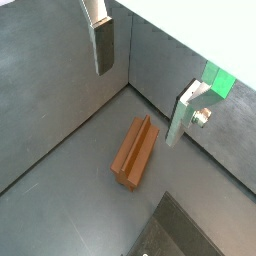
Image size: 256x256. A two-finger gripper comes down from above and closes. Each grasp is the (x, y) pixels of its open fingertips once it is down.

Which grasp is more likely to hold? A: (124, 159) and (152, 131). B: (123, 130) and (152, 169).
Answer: B

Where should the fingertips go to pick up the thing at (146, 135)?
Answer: [[118, 141], [154, 163]]

